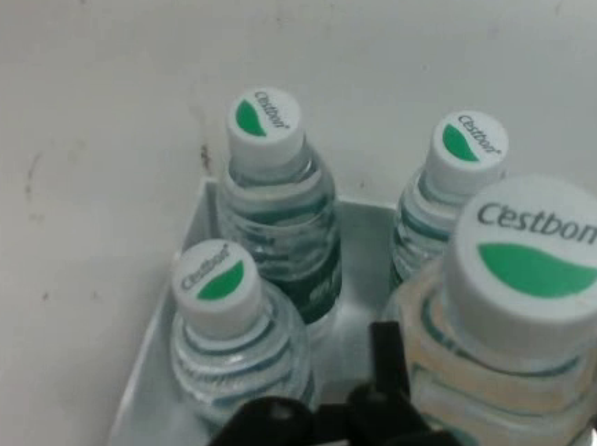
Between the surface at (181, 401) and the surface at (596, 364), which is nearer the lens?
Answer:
surface at (596, 364)
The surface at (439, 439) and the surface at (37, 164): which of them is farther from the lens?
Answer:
surface at (37, 164)
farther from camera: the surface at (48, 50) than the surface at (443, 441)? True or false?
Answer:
true
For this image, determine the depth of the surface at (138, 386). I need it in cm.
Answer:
41.5
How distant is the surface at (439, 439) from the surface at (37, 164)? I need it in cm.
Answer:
52.0
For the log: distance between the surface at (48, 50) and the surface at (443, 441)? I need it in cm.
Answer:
59.5
